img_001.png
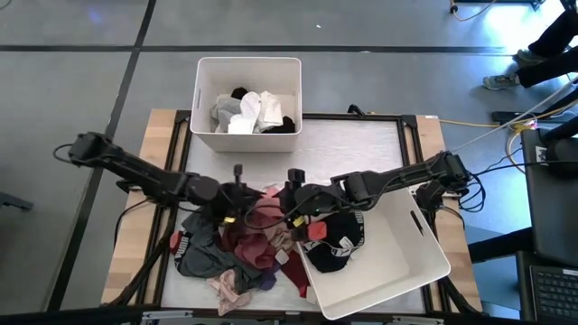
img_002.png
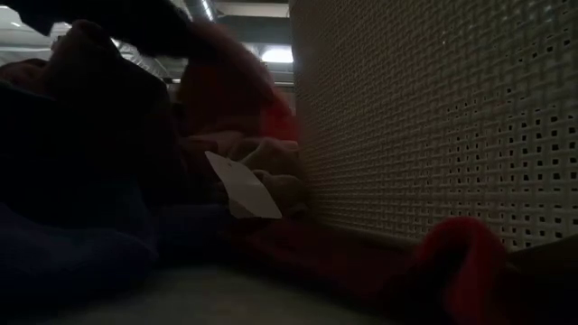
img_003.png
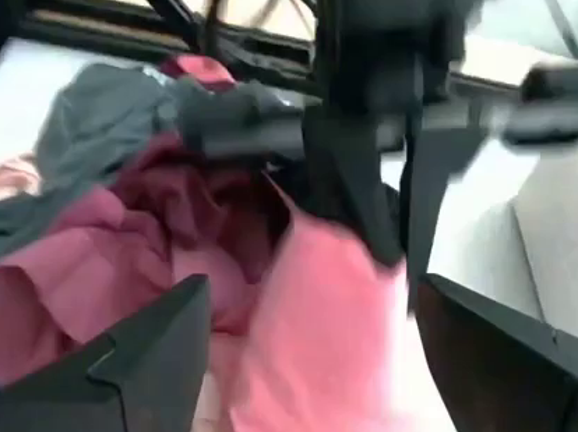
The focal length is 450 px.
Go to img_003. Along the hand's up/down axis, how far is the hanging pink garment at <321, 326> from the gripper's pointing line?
0.054 m down
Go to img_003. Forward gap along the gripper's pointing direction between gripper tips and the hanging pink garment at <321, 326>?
0.069 m
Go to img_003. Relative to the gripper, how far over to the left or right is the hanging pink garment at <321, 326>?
0.011 m right
